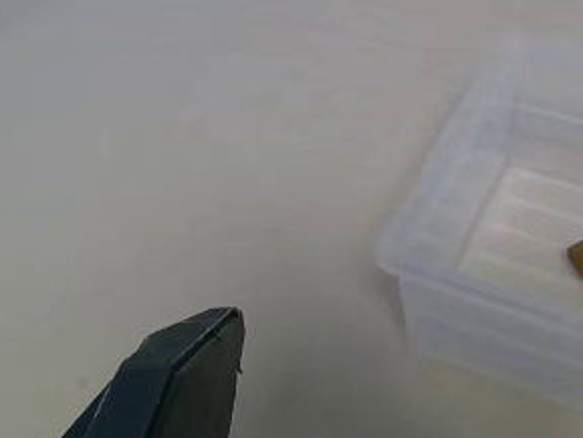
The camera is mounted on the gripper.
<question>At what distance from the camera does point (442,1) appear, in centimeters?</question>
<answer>35.1 cm</answer>
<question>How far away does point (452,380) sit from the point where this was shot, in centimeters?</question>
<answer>21.8 cm</answer>
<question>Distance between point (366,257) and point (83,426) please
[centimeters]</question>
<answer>17.1 cm</answer>
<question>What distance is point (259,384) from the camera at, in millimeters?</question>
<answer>229 mm</answer>
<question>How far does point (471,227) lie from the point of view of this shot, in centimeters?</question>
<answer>25.6 cm</answer>
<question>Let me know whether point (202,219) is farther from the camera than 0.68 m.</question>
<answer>no</answer>
